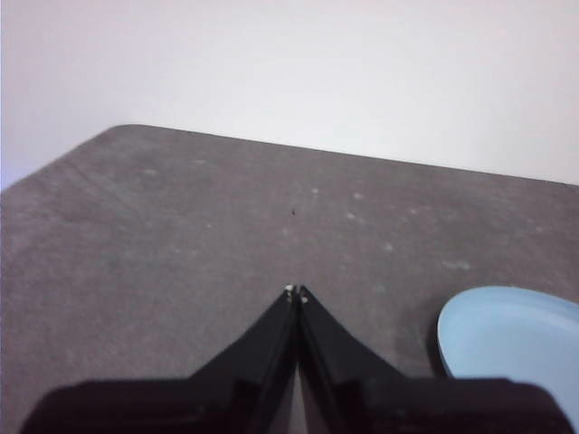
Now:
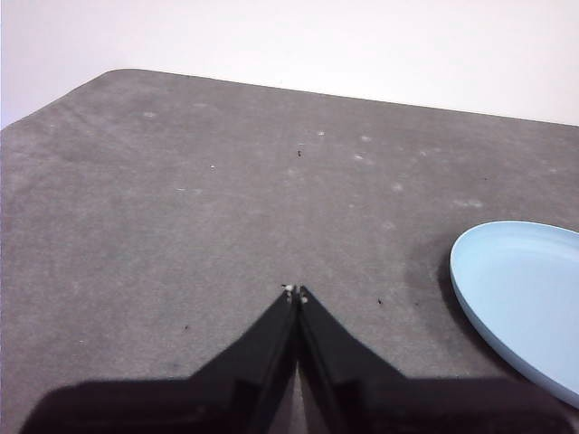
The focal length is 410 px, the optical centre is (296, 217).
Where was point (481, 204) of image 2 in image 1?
[469, 266]
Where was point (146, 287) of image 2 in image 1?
[138, 357]
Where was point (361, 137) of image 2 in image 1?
[354, 195]
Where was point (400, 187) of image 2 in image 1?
[390, 248]
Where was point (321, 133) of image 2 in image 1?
[315, 190]
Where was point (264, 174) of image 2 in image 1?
[259, 234]
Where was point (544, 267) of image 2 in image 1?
[530, 333]
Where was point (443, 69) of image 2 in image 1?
[432, 128]
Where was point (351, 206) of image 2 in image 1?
[342, 268]
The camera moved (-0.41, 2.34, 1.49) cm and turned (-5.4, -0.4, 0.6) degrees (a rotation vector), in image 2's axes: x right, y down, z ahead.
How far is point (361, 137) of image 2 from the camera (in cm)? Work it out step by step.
Same point in image 1: (354, 195)
Lens distortion: small
With the camera's turn undone = (354, 195) rotated by (5.4, 0.4, -0.6) degrees = (357, 155)
Parallax in y = 155 - 137 = 18 px
Pixels from centre = 155 - 217 = -62 px
Depth = (focal length * move down - pixels from centre * move ahead) / parallax = (410 * 2.34 - (-62) * 1.49) / 18 = (959.4 - (-92.38)) / 18 = 1051.78 / 18 = 58.4 cm
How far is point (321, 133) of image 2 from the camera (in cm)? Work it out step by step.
Same point in image 1: (315, 190)
Lens distortion: small
With the camera's turn undone = (315, 190) rotated by (5.4, 0.4, -0.6) degrees = (318, 151)
Parallax in y = 151 - 133 = 18 px
Pixels from centre = 151 - 217 = -66 px
Depth = (focal length * move down - pixels from centre * move ahead) / parallax = (410 * 2.34 - (-66) * 1.49) / 18 = (959.4 - (-98.34)) / 18 = 1057.74 / 18 = 58.8 cm
